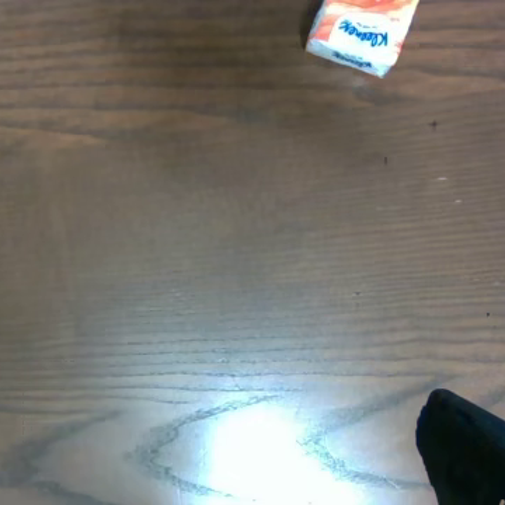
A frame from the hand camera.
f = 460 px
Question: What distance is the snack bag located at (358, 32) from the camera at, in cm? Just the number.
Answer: 26.6

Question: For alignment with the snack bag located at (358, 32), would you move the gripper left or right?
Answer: right

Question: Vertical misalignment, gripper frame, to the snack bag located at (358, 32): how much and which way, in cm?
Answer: up: 7.2

